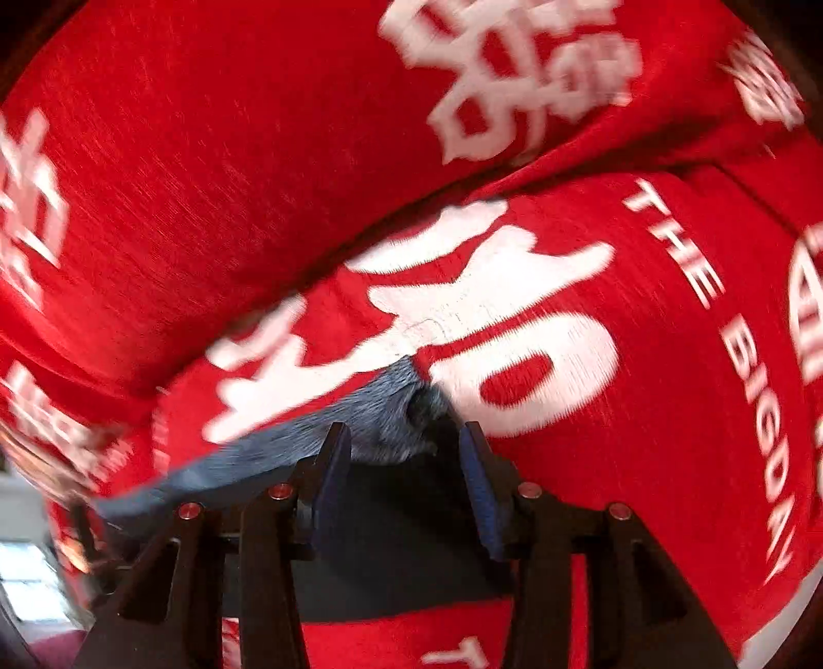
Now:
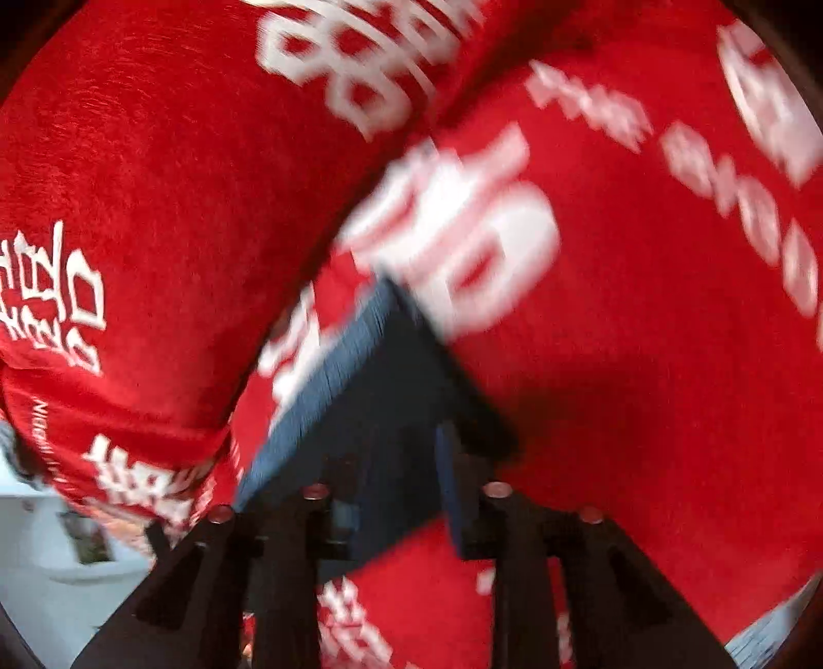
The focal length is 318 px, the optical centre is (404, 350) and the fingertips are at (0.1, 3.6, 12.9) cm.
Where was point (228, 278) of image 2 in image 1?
[215, 260]
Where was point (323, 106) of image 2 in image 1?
[424, 104]
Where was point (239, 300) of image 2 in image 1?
[218, 287]
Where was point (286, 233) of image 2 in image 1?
[301, 233]
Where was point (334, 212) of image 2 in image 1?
[361, 225]
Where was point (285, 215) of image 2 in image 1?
[312, 215]
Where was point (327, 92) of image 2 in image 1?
[438, 92]
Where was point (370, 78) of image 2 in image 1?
[489, 100]
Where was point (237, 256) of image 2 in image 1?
[237, 241]
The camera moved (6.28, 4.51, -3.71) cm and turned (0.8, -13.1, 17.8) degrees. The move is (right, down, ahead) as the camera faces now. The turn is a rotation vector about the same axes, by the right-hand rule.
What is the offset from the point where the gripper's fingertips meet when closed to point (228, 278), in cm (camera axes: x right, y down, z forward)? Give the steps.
Same point in image 1: (215, 260)
Lens distortion: noticeable, but triangulation still works here
Without the rotation = (215, 260) rotated by (-0.8, 13.1, -17.8) degrees = (287, 319)
Parallax in x = 287 − 228 = 59 px
Pixels from centre = 287 − 404 = -117 px
Depth = (focal length × move right − pixels from centre × move ahead) ÷ parallax = (318 × 6.28 − (-117) × (-3.71)) ÷ 59 = (1997.04 − 434.07) ÷ 59 = 1562.97 ÷ 59 = 26.5 cm
Right of the camera ≈ -16.8 cm
Down from the camera ≈ -7.0 cm
Offset = (right, down, depth) − fingertips = (-16.8, -7.0, 26.5) − (0.1, 3.6, 12.9) = (-16.9, -10.6, 13.6) cm
Between the fingers? no
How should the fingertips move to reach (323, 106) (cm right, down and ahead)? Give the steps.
Same point in image 1: (424, 104)
Lens distortion: too large to triangulate
Depth ≈ 18.4 cm
Right of the camera ≈ -6.1 cm
Down from the camera ≈ -18.7 cm
Offset = (right, down, depth) − fingertips = (-6.1, -18.7, 18.4) − (0.1, 3.6, 12.9) = (-6.2, -22.3, 5.5) cm
Between the fingers? no
